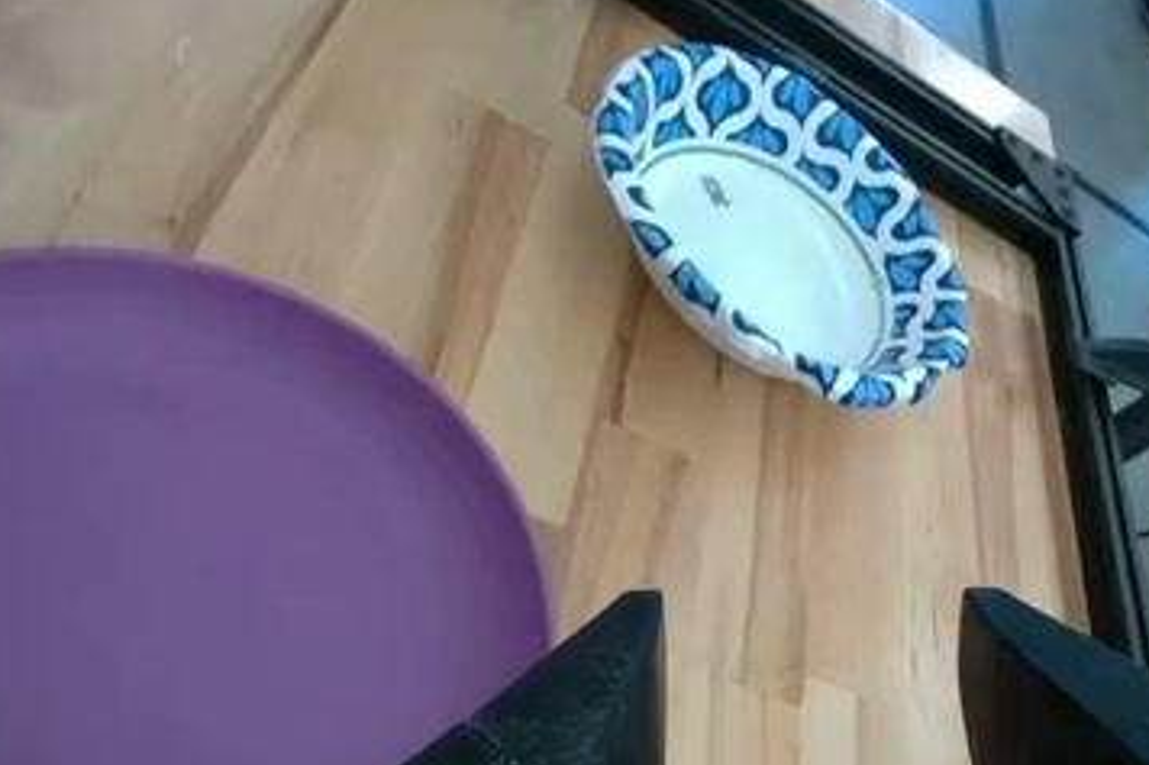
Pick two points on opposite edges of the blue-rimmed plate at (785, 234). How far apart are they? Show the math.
Real size: about 18.0 cm
Edges: (625, 61), (929, 391)
Apparent size = sqrt((929 - 625)^2 + (391 - 61)^2) = 449 px
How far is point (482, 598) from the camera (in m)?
0.297
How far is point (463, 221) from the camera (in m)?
0.383
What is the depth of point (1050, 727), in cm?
8.3
